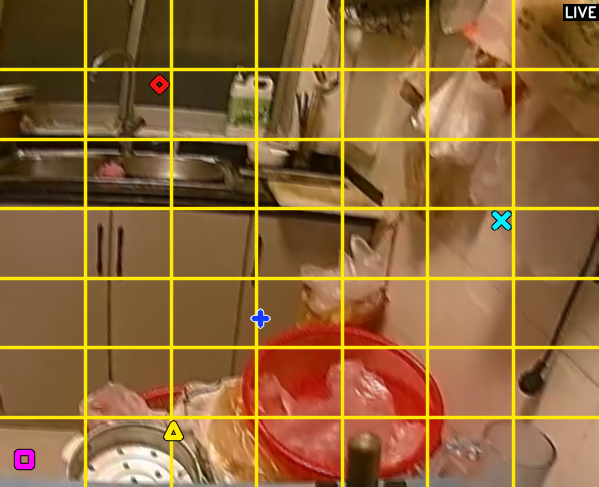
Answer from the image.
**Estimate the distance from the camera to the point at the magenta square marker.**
4.7 ft

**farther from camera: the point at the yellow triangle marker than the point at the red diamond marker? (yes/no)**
No

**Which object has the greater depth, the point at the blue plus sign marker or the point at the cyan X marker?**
The point at the blue plus sign marker

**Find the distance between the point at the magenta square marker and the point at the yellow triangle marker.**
2.8 ft

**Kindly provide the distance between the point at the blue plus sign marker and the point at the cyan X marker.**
3.2 ft

